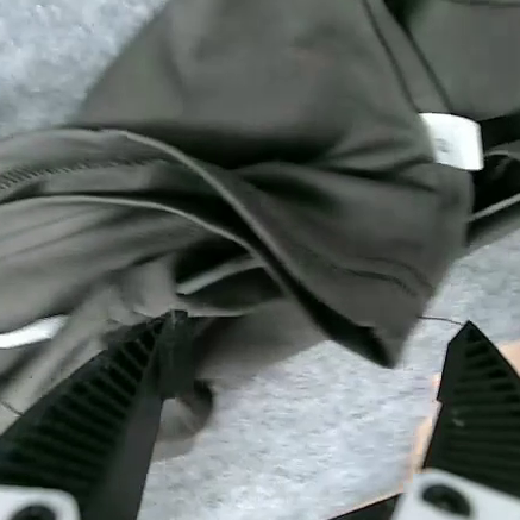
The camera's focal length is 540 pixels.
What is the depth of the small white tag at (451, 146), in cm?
16.9
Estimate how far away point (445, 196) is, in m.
0.176
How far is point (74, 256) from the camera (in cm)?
18.7
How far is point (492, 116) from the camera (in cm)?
16.8
